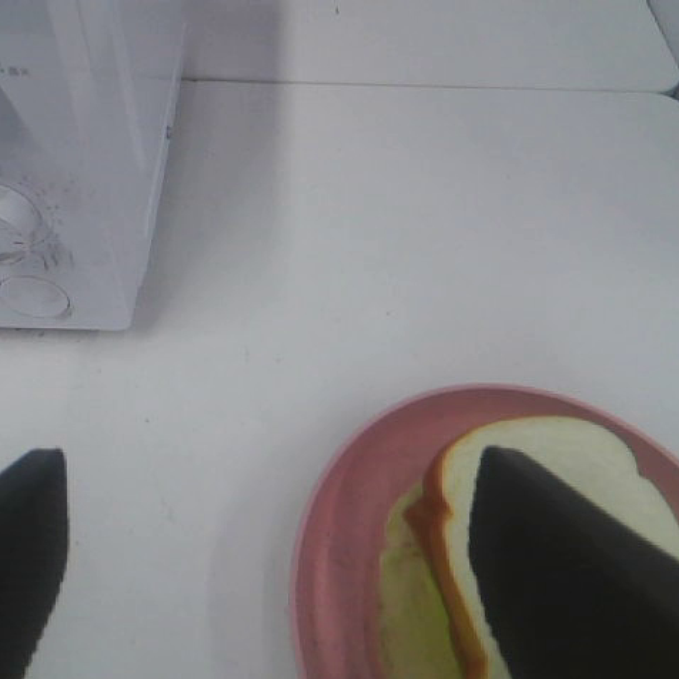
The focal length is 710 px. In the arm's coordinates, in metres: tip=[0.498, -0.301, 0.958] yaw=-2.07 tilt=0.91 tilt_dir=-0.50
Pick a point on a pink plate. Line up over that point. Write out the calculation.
Pink plate: pixel (381, 462)
Going straight down, the gripper lands at: (260, 656)
Error right in the picture ≈ 0.060 m
Error up in the picture ≈ 0.084 m
Picture right, in the arm's axes = (cos(yaw), sin(yaw)) = (cos(-2.07), sin(-2.07)) = (-0.479, -0.878)
Picture up, in the arm's axes = (-sin(yaw), cos(yaw)) = (0.878, -0.479)
Move = error right × picture right + error up × picture up = 0.060 × (-0.479, -0.878) + 0.084 × (0.878, -0.479) = (0.045, -0.093) m
Target = tip + move = (0.498, -0.301) + (0.045, -0.093) = (0.543, -0.394) m
Length of the move = √(0.045² + (-0.093)²) = 0.103 m
Already lined up (within 0.02 m)? 0.103 ≥ 0.02, so no
